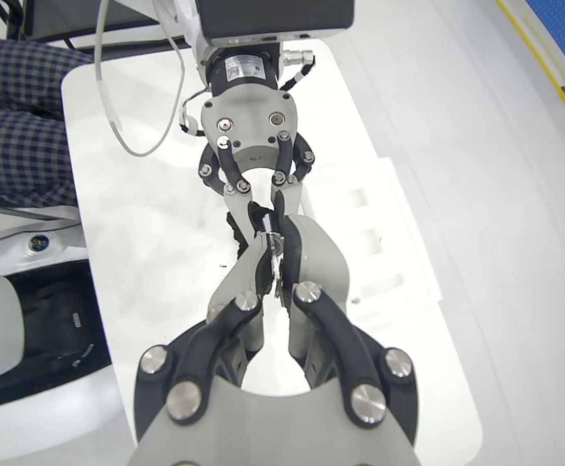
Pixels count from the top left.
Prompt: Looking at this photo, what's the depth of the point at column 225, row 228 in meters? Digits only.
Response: 0.46

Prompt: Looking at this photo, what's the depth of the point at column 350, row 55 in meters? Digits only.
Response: 1.43

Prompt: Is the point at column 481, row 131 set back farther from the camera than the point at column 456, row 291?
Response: Yep

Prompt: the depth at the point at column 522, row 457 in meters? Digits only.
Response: 1.03

